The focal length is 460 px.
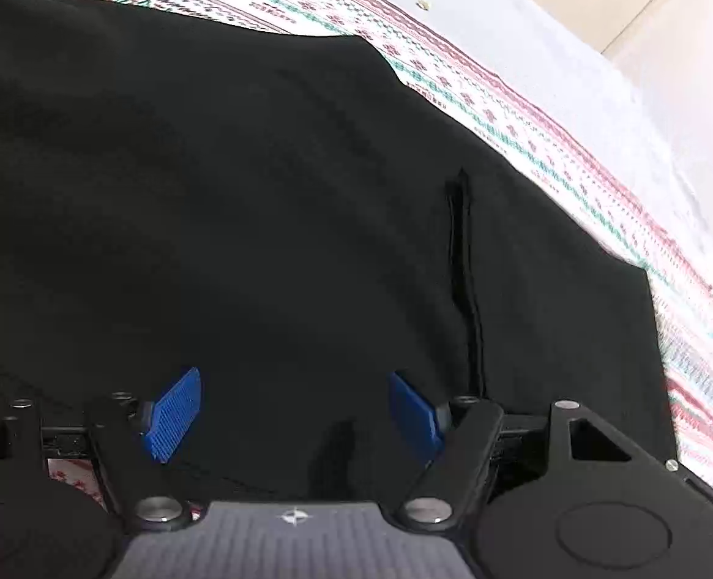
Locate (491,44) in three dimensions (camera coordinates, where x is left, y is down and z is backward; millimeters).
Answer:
(-178, -301, -503)

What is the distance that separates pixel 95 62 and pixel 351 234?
15.0 cm

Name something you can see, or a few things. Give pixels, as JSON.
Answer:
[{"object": "pocket slit", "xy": [466, 281]}]

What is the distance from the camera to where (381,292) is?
20.4 cm

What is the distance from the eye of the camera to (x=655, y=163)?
2.526 ft

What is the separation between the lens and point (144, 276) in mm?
150

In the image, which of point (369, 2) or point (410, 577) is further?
point (369, 2)

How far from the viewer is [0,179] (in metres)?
0.132

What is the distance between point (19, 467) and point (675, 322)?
1.705ft

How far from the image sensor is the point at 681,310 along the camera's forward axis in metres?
0.430

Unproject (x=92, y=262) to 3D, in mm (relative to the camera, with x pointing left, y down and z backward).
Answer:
(92, -9, -142)

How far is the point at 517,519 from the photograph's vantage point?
6.0 cm

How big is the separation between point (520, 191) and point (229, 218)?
21.5 cm

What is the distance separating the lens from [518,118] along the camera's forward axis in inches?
15.68

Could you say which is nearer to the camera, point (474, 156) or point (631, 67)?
point (474, 156)

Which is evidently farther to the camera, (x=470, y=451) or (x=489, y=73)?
(x=489, y=73)

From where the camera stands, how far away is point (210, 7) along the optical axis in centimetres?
24.8

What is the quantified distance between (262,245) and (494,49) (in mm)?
472
